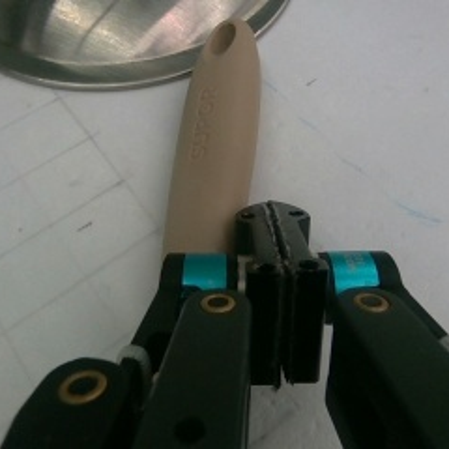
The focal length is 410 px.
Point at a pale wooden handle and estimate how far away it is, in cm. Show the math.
Location: (216, 144)
Edge pixels: (181, 133), (255, 145)
Size in pixels = √((255 - 181)² + (145 - 133)²) = 75 px
Actual size ≈ 2.1 cm
Depth = focal length × actual size / size in pixels = 410 × 2.1 / 75 = 11.5 cm
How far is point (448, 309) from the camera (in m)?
0.11
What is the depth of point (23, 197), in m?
0.12
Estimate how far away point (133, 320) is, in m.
0.10
